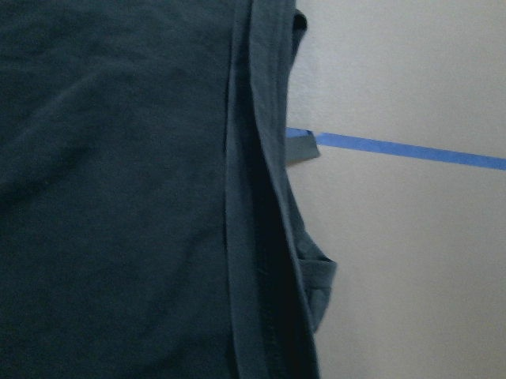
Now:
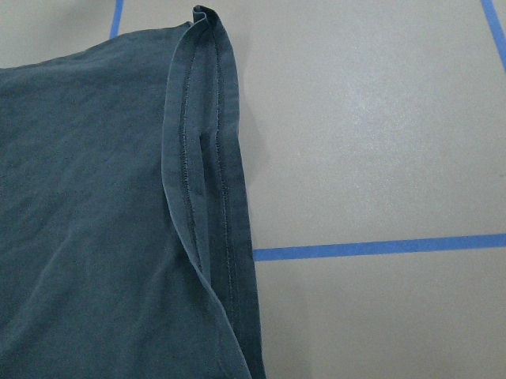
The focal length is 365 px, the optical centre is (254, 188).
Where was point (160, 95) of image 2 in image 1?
out of view
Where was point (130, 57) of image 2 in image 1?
out of view
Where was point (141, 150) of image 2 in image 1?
[206, 2]
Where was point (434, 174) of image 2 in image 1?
out of view
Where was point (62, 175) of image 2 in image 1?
out of view
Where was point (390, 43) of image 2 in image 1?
out of view
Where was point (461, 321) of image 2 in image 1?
out of view
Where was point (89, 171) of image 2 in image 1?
[130, 1]
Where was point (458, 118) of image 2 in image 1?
out of view
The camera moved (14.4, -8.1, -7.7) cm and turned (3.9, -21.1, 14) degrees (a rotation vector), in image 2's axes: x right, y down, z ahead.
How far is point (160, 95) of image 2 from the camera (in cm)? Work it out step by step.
Same point in image 1: out of view, so can't triangulate
Depth: about 37.9 cm
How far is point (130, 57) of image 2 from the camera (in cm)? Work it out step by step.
Same point in image 1: out of view, so can't triangulate
Depth: about 40.3 cm
